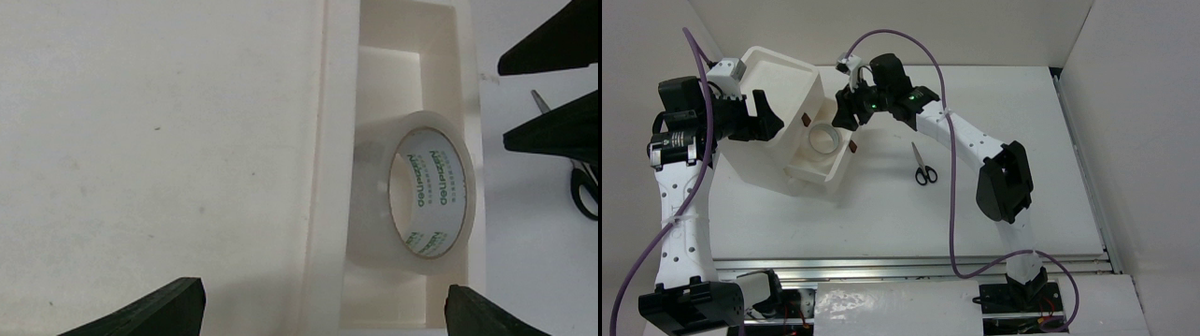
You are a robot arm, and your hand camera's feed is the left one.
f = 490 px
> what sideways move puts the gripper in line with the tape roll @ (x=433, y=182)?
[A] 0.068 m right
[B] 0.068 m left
A
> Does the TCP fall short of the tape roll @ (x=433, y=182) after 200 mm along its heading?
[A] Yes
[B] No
B
